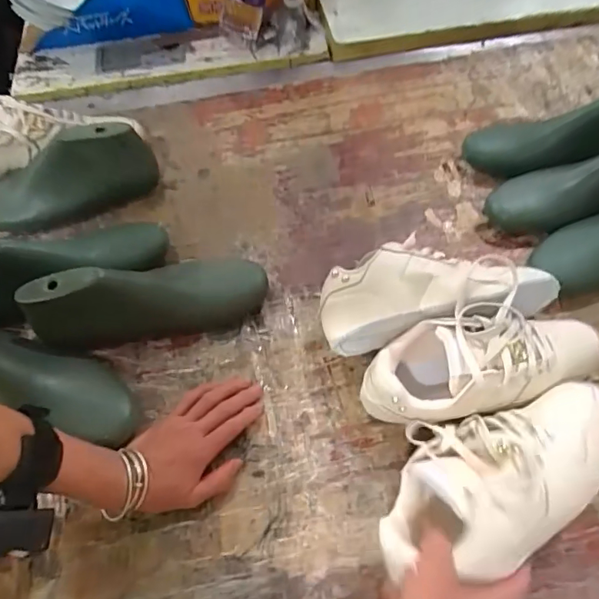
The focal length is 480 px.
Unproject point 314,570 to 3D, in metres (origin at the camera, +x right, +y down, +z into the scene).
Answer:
(0.014, 0.253, 0.446)

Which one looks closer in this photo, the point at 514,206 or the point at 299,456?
the point at 299,456

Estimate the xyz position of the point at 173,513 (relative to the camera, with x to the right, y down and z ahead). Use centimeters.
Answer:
(-12.4, 21.0, 47.2)

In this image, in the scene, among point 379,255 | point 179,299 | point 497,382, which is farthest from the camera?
point 179,299

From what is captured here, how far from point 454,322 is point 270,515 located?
261 mm

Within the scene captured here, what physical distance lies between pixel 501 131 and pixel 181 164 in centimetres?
45.2

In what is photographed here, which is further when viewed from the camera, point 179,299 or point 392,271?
point 179,299

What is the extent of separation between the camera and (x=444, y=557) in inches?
13.78

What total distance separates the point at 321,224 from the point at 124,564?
0.439 meters

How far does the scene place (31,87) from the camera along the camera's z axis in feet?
2.629

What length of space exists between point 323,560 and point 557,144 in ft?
1.851

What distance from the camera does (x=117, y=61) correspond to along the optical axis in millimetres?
821

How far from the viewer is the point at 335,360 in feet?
1.768

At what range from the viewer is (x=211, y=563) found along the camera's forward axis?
1.479 feet

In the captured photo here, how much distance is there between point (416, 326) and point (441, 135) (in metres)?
0.353

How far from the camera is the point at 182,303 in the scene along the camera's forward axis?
547mm

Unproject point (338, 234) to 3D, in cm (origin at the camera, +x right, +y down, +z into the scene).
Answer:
(5.2, -8.6, 62.0)

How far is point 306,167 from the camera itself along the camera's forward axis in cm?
67.8

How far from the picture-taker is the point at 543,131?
24.39 inches

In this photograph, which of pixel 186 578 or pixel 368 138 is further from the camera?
pixel 368 138

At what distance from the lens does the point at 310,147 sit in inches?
27.58

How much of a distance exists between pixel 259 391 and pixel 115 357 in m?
0.173

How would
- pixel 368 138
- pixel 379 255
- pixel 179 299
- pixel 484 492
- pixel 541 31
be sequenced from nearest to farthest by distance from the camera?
pixel 484 492, pixel 379 255, pixel 179 299, pixel 368 138, pixel 541 31
